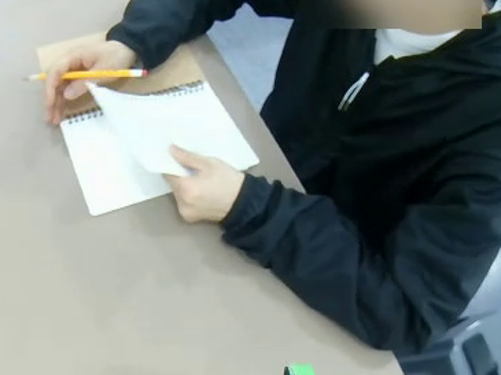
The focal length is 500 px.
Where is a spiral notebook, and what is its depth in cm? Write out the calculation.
Position in the image: (120, 140)
Edge pixels: (71, 158), (225, 110)
Apparent size = sqrt((225 - 71)^2 + (158 - 110)^2) = 161 px
Real size: about 21.1 cm
Distance from the camera = focal length * real size / apparent size = 500 * 21.1 / 161 = 65.5 cm
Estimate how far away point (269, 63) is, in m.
1.79
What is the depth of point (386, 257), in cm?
52.2
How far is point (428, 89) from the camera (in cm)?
47.6
